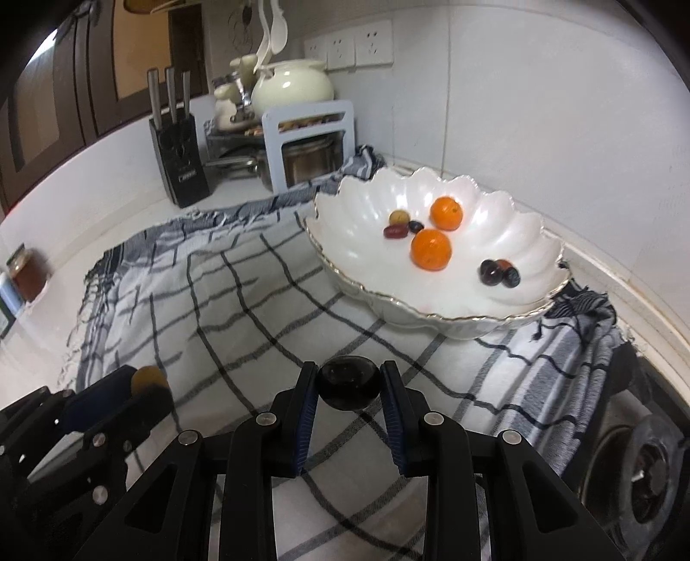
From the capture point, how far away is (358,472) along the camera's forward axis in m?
0.150

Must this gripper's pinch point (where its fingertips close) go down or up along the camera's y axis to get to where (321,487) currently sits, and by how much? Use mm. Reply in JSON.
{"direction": "down", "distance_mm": 90}

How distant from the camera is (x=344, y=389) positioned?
10.6 cm

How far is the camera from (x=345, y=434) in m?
0.172

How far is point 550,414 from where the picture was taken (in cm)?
15.2

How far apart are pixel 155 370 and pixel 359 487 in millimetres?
143

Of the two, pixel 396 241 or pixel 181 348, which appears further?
pixel 396 241

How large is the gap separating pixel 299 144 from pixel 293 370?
0.375 metres

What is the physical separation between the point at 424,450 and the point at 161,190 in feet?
2.634

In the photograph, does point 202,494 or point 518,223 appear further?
point 518,223

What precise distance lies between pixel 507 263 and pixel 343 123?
370mm

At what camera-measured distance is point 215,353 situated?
22.1 centimetres

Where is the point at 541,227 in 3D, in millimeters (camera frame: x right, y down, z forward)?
(233, -84, 253)

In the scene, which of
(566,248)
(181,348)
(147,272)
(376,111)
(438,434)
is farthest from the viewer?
(376,111)

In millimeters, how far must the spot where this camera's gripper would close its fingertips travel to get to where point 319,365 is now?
92

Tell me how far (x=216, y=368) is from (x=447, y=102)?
0.451m

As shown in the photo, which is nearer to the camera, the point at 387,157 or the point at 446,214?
the point at 446,214

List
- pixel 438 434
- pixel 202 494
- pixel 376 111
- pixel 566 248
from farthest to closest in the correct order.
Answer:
1. pixel 376 111
2. pixel 566 248
3. pixel 438 434
4. pixel 202 494

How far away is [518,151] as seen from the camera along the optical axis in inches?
10.45

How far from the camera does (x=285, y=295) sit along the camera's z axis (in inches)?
10.69

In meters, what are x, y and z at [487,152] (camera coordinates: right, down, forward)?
(0.199, -0.206, 0.304)

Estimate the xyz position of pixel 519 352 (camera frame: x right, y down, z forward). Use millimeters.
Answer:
(158, 52, 208)

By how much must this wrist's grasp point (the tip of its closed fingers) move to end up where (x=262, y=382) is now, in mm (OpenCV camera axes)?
(-72, 34, 73)

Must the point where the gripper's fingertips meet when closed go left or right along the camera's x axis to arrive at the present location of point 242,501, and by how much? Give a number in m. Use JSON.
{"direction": "left", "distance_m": 0.026}

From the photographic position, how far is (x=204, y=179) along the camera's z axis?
48.7cm

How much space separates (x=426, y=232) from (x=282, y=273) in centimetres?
16.6

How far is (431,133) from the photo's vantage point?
1.159ft
